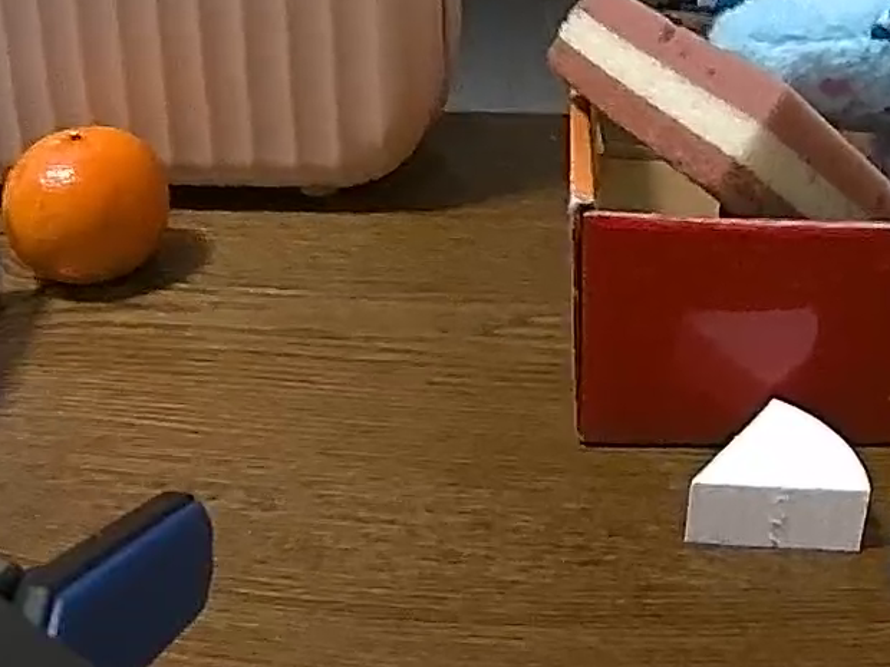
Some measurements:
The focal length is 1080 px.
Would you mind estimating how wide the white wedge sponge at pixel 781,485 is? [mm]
41 millimetres
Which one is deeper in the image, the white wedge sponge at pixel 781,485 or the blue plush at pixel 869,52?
the blue plush
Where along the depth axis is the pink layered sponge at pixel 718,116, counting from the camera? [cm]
26.8 centimetres
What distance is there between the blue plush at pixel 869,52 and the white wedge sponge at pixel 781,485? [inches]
5.1 inches
